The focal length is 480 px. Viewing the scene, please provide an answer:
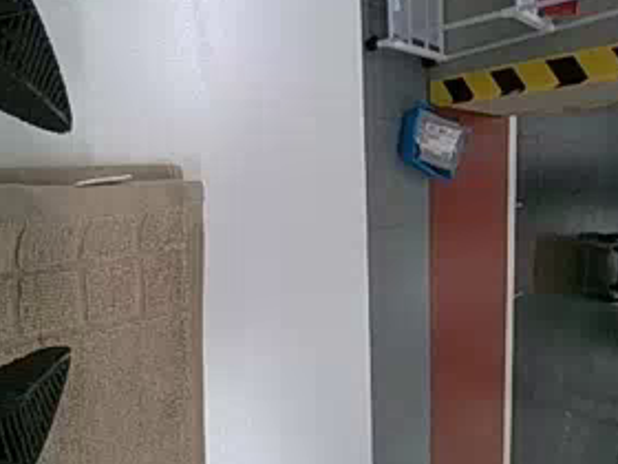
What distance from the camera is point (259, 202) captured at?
1.039 feet

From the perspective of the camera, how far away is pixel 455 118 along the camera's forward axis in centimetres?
223.6

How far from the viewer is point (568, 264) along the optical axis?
360.0 centimetres

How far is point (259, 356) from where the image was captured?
322mm

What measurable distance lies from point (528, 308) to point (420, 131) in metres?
1.712

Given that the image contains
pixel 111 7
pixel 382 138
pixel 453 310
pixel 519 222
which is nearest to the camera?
pixel 111 7

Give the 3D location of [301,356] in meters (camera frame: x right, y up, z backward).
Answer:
(-0.006, -0.091, -0.349)

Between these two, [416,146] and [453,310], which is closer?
[416,146]

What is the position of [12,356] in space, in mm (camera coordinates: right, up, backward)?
(-130, -55, -195)

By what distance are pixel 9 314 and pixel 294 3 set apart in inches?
10.43

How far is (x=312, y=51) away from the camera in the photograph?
0.344 meters

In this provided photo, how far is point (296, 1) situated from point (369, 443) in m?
0.353

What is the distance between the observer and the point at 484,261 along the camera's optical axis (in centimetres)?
253.2

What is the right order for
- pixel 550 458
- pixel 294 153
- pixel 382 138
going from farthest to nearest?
pixel 550 458 > pixel 382 138 > pixel 294 153

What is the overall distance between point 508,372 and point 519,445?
56.1cm

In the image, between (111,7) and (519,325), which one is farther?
(519,325)

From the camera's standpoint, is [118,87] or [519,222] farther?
[519,222]

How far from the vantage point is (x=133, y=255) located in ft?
0.762

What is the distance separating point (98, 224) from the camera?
0.218 metres

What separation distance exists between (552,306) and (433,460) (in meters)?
1.653

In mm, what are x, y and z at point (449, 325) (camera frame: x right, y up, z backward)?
(636, -433, -2275)

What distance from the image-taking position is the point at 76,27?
22.4 centimetres

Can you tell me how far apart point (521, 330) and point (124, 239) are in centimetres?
311.3
